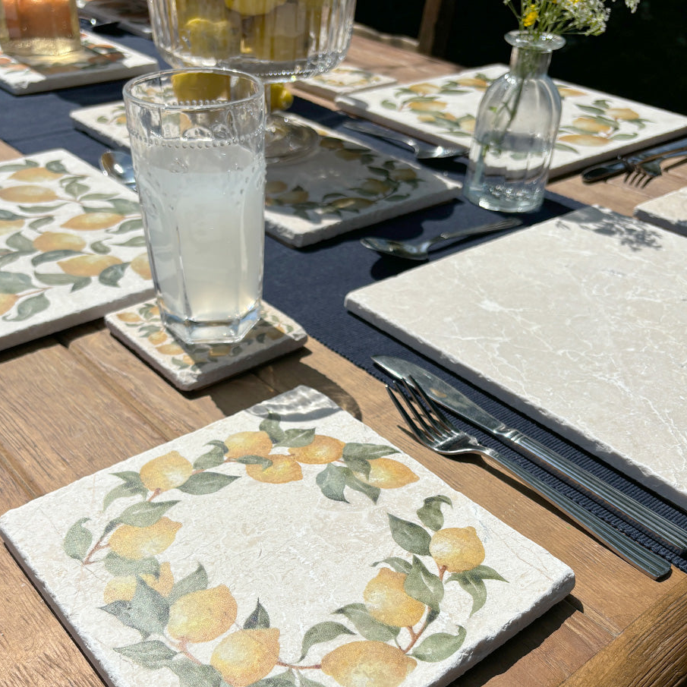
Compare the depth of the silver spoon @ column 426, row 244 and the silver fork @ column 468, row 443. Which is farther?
The silver spoon sits farther back.

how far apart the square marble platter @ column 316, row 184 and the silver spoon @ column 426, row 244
Approximately 14.0 centimeters.

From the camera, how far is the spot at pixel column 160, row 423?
74.7 centimeters or so.

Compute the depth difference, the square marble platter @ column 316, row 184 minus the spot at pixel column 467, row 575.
by 39.1 centimeters

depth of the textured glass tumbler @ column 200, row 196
The camera is 75.3 centimeters from the textured glass tumbler @ column 200, row 196.

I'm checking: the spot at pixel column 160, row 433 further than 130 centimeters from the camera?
no

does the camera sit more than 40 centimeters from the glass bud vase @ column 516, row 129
yes

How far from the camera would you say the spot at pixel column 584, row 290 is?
It's 86.6 centimeters away.

